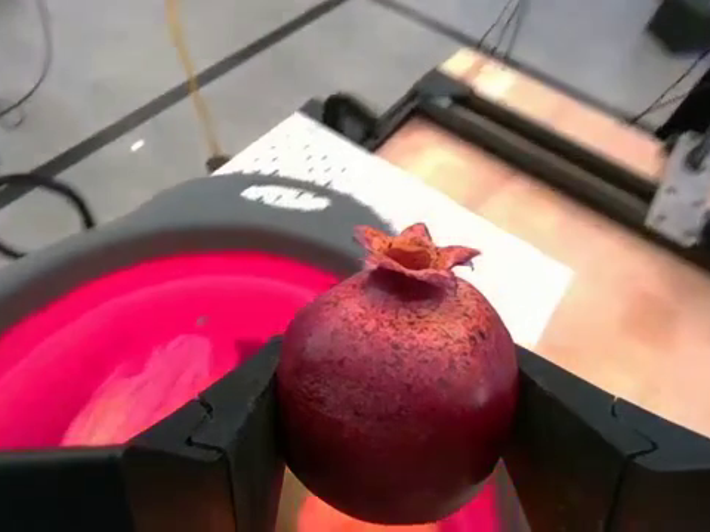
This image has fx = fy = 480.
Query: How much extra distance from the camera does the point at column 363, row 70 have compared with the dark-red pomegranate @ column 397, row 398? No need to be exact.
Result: 2.09 metres
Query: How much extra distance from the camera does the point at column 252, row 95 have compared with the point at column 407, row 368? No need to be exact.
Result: 1.88 metres
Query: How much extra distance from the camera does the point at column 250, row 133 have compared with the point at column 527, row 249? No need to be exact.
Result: 1.52 metres
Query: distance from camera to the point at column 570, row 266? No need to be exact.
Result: 0.48 metres
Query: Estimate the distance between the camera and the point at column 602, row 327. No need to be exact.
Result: 0.44 metres
